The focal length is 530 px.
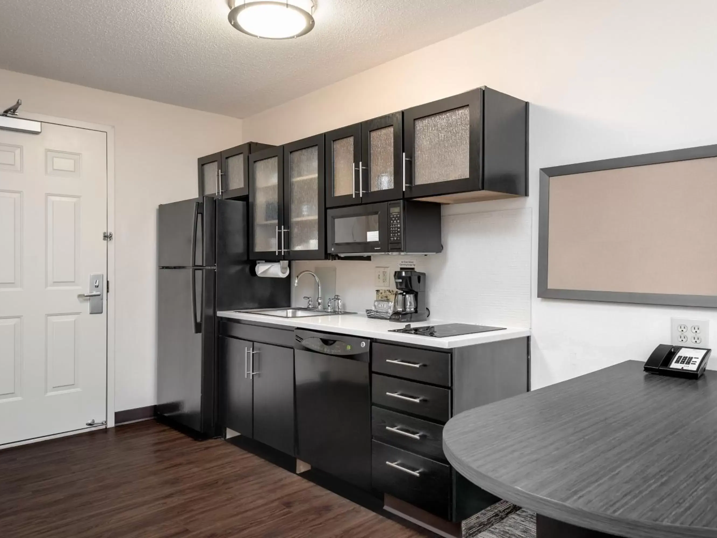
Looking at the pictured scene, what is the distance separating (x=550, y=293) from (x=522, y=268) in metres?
0.21

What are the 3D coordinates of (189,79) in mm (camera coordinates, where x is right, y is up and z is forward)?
(-1165, 1306, 3624)

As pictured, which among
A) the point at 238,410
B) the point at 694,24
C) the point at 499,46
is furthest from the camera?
the point at 238,410

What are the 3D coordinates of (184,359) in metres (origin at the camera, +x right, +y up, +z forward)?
(-1.23, -0.64, 3.70)

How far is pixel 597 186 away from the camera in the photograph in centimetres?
234

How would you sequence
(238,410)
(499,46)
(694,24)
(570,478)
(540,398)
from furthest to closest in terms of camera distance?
(238,410)
(499,46)
(694,24)
(540,398)
(570,478)

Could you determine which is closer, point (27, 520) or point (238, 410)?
point (27, 520)

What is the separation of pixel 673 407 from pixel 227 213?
9.67 feet

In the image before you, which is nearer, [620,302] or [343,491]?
[620,302]

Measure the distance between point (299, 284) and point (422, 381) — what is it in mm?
1912

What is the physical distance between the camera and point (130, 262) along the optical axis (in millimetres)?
3963

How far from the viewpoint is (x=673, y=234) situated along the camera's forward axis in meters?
2.12

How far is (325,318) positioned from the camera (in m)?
3.20

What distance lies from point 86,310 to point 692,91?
148 inches

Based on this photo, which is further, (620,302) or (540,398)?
(620,302)

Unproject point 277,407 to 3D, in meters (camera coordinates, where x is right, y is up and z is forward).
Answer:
(-0.48, -0.82, 3.13)

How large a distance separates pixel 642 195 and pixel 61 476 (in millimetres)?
3285

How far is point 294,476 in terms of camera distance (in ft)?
9.90

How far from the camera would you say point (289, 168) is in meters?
3.51

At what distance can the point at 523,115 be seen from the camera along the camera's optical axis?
2.61 m

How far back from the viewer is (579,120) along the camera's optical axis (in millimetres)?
2436

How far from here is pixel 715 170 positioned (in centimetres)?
202

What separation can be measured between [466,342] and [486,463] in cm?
130
